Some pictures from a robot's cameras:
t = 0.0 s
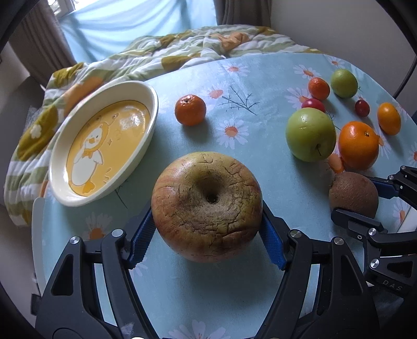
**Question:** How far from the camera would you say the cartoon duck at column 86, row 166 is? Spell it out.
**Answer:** One hundred seventy-seven millimetres.

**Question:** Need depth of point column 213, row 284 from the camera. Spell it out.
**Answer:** One hundred six millimetres.

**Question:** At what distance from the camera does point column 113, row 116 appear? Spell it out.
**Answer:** Two hundred eighteen millimetres.

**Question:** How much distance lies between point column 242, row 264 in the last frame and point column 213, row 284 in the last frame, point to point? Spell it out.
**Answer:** Thirty-one millimetres.

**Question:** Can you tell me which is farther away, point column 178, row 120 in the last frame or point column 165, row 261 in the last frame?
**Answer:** Point column 178, row 120 in the last frame.

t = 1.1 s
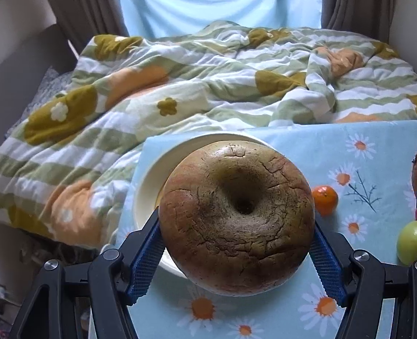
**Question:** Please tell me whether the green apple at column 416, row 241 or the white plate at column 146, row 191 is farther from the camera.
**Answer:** The white plate.

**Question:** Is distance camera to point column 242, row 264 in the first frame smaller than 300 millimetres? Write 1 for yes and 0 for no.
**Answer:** 1

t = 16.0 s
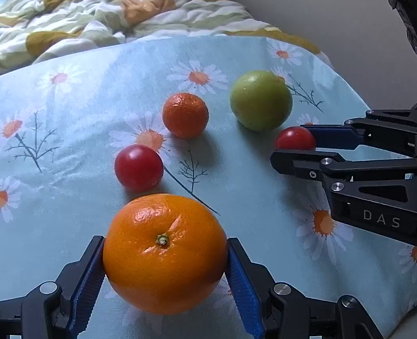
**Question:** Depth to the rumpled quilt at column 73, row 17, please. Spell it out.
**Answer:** Six hundred eighteen millimetres.

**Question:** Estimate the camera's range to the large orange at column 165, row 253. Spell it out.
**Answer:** Eighty-nine millimetres.

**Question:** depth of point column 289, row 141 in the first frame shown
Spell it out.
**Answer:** One hundred thirty-five millimetres.

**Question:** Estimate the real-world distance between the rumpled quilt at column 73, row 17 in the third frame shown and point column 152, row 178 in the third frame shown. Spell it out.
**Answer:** Eight hundred fifteen millimetres.

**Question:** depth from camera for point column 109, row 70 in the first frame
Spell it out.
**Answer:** Six hundred twenty-six millimetres.

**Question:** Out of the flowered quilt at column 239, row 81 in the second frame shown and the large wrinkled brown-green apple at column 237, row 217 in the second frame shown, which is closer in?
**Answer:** The large wrinkled brown-green apple.

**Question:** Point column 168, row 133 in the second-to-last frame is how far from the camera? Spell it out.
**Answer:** Six hundred eighty-three millimetres.

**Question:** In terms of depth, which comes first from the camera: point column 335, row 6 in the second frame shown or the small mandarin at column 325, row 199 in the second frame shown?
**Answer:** The small mandarin at column 325, row 199 in the second frame shown.

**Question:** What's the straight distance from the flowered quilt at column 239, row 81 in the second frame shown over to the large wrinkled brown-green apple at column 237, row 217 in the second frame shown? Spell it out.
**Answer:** Six hundred eighty-seven millimetres.

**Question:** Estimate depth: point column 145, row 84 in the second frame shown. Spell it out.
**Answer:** Seven hundred eighty-seven millimetres.

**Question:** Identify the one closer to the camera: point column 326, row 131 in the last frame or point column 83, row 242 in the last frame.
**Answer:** Point column 83, row 242 in the last frame.

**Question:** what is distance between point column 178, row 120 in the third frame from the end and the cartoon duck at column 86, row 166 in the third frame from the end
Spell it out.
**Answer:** One hundred forty-five millimetres.

